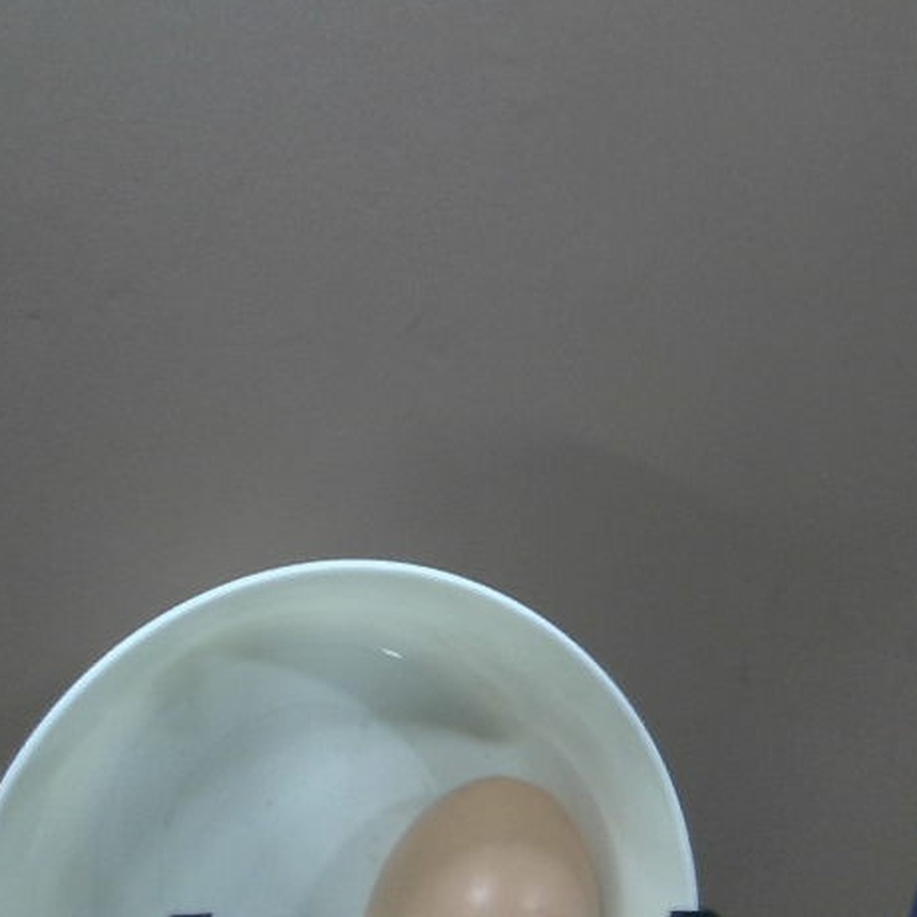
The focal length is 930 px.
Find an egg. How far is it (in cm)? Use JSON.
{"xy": [490, 862], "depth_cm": 16.2}
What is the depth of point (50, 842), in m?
0.15
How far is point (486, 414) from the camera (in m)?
0.20
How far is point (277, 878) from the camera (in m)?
0.18
